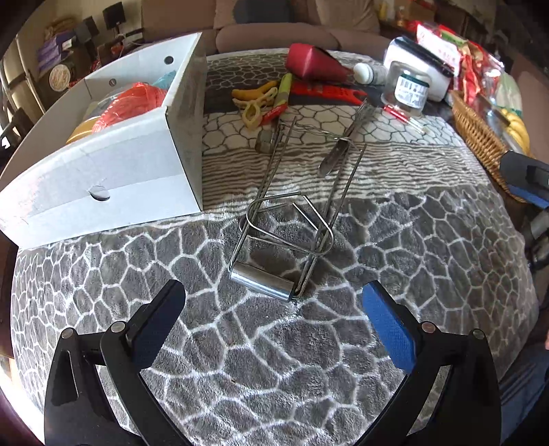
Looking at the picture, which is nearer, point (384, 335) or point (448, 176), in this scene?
point (384, 335)

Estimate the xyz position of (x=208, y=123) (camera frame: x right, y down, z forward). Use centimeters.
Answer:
(-8.9, -13.3, 25.8)

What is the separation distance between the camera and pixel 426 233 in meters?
0.17

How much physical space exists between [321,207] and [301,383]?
0.15 m

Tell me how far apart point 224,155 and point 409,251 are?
8.41 inches

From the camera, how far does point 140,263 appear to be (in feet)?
0.52

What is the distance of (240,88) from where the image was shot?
0.32 meters

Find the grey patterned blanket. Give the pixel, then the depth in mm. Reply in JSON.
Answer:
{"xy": [240, 343], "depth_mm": 130}

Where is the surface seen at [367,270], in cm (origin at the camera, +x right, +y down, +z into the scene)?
(7.7, 4.0, 15.7)

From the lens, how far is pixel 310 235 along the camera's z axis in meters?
0.17

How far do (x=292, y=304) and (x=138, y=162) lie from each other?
0.15 meters

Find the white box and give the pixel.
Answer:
(185, 144)

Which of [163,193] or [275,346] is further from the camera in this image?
[163,193]

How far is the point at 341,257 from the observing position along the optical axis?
0.536 ft

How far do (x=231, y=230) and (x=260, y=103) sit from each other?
190 millimetres

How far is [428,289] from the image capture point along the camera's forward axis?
0.14 m

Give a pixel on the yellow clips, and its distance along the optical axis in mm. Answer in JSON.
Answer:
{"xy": [254, 106], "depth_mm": 253}

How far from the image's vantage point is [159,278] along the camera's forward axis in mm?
153

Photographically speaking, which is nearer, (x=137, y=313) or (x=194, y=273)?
(x=137, y=313)

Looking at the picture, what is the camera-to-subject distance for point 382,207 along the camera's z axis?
18.9cm
